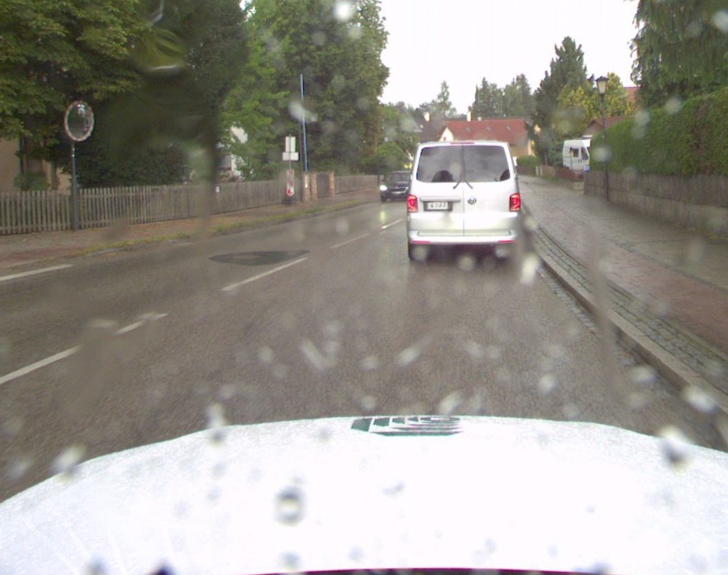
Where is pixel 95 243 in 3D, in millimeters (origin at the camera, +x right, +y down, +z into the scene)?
(-5463, -966, 13900)

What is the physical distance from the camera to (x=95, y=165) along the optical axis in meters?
17.8

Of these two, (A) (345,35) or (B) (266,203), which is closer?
(B) (266,203)

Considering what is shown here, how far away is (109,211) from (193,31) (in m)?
5.10

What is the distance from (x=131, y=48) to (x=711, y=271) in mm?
12835

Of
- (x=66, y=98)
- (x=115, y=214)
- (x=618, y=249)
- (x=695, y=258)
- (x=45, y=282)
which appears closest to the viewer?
(x=695, y=258)

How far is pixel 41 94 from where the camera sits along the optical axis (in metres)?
14.4

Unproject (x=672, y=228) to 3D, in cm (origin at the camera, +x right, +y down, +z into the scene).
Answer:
(611, -118, 1283)

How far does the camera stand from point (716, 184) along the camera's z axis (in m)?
11.4

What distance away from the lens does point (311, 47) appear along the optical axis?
115 ft

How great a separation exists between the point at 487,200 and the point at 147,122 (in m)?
11.1

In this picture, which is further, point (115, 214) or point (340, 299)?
point (115, 214)

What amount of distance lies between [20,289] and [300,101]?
27.8m

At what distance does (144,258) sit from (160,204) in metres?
7.27

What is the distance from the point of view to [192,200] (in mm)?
20075

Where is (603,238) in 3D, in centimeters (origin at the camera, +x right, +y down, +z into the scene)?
(443, -93, 1211)

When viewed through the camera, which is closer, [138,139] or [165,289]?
[165,289]

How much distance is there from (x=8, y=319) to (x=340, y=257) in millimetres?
5357

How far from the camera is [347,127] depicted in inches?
1486

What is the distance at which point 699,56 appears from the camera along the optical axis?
537 inches

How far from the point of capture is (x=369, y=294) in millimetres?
8164

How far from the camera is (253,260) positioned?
11.2 m

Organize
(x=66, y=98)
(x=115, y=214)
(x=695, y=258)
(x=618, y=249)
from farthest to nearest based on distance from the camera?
(x=115, y=214) → (x=66, y=98) → (x=618, y=249) → (x=695, y=258)
